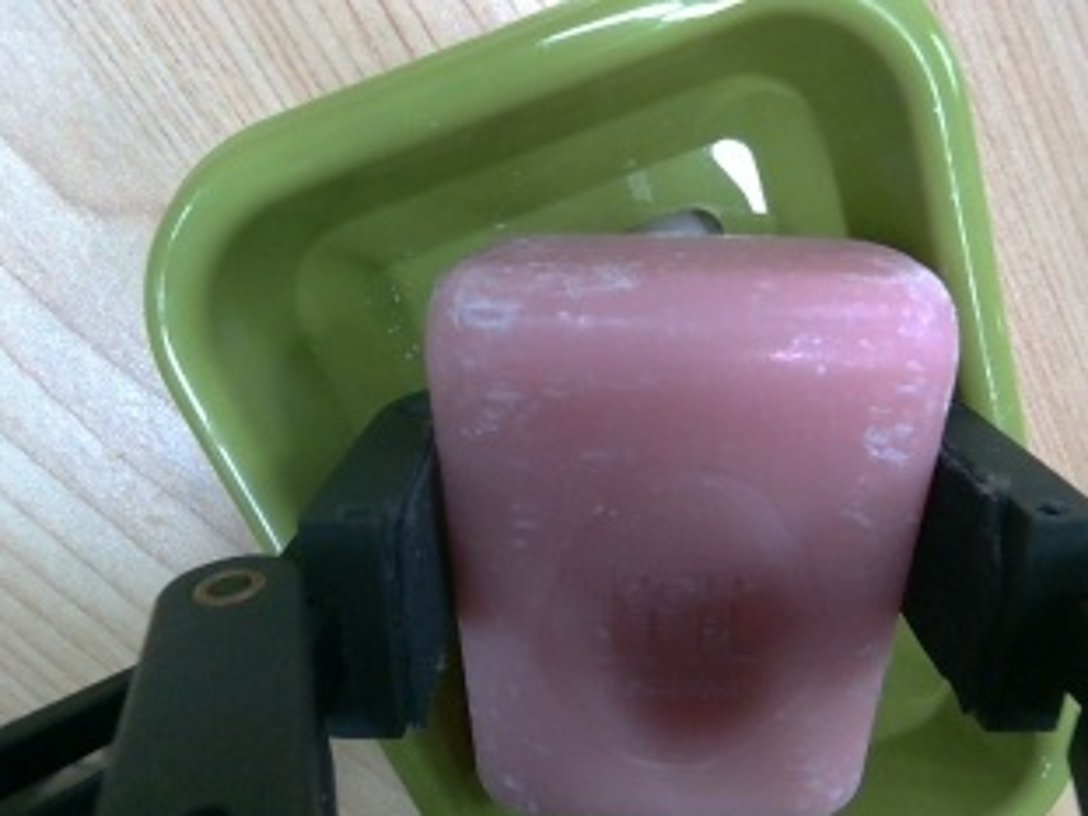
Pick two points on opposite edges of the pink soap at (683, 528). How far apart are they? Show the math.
True size ≈ 4.9 cm
Edges: (449, 528), (914, 528)
Apparent size = 914 - 449 = 465 px
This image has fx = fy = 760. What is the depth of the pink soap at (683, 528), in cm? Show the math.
Depth = focal length · true size / apparent size = 760 · 4.9 / 465 = 8.0 cm
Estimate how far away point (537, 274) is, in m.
0.073
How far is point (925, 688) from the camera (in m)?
0.122
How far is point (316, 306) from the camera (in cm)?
10.1
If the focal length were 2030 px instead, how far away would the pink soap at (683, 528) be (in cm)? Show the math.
Depth = focal length · true size / apparent size = 2030 · 4.9 / 465 = 21.4 cm
